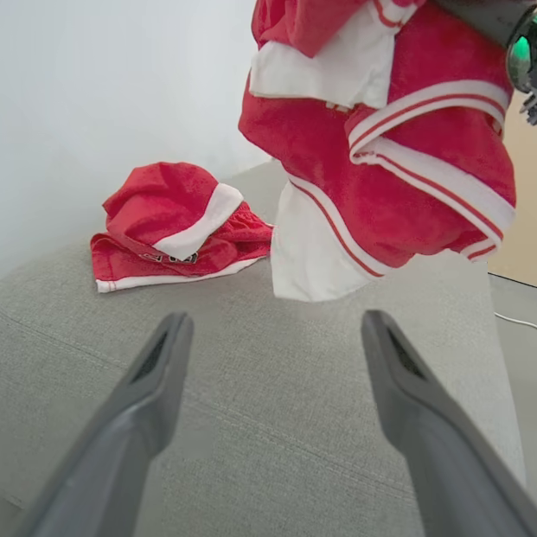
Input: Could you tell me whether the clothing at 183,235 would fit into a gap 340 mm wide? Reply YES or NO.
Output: YES
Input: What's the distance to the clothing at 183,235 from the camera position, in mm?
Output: 402
